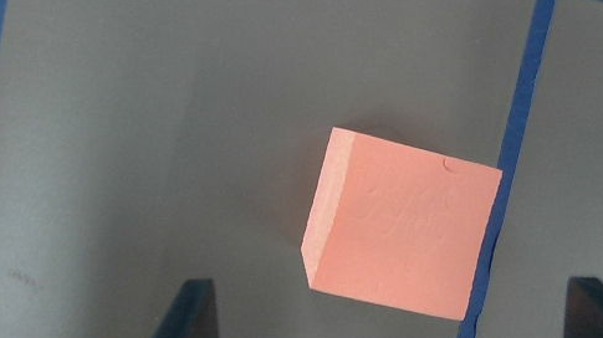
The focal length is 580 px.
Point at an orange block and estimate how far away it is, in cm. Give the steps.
Position in the image: (399, 215)
Edge pixels: (378, 302), (417, 149)
Size in pixels = √((417 − 378)² + (302 − 149)²) = 158 px
Physical size ≈ 5.9 cm
Depth = focal length × physical size / size in pixels = 580 × 5.9 / 158 = 21.7 cm
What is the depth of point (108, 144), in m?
0.258
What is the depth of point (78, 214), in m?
0.258
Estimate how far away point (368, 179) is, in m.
0.215
